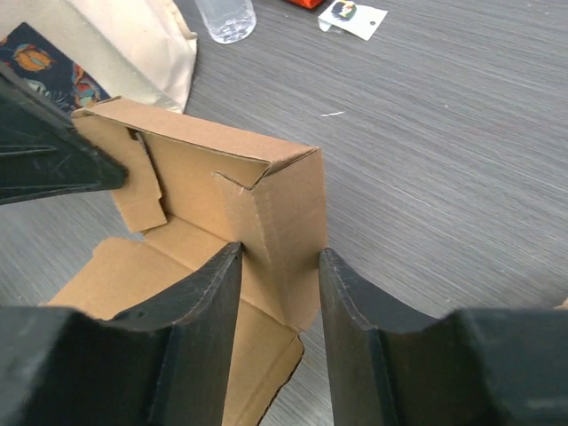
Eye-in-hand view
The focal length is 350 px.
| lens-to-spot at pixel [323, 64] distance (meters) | 0.397 |
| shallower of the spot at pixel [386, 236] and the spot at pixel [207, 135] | spot at pixel [207, 135] |
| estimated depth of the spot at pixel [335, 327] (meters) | 0.096 |
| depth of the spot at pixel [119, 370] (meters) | 0.047 |
